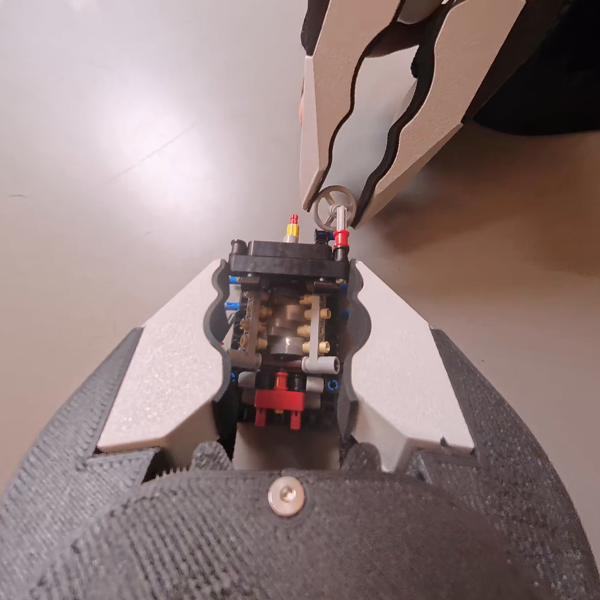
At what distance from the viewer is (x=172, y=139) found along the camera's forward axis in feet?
0.698

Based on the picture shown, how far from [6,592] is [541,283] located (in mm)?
236

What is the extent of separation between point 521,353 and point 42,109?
0.371 m

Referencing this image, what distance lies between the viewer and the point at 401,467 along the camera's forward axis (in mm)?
68

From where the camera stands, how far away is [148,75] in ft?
0.754

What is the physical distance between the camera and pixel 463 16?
0.112 m

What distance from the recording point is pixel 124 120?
21.8 centimetres

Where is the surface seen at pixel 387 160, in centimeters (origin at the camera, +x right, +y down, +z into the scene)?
(4.1, -6.6, 14.1)

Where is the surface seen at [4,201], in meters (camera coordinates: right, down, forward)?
(-0.206, -0.069, 0.198)

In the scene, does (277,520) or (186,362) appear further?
(186,362)

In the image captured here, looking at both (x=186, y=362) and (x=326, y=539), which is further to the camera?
(x=186, y=362)

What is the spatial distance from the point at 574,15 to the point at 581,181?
116mm

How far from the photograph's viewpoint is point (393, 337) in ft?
0.297

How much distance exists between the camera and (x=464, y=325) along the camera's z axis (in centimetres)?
17.6

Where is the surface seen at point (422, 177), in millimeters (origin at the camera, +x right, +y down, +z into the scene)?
(82, -84, 203)

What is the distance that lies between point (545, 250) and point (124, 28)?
368 mm

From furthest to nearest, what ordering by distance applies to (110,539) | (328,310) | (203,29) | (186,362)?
(203,29) → (328,310) → (186,362) → (110,539)

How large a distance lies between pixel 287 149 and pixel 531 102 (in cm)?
16.3

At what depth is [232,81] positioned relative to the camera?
0.228 metres

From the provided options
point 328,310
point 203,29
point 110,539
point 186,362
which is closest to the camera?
point 110,539

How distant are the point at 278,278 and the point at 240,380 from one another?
0.165 ft

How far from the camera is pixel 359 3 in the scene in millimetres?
110

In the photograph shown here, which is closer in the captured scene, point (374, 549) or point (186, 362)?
point (374, 549)
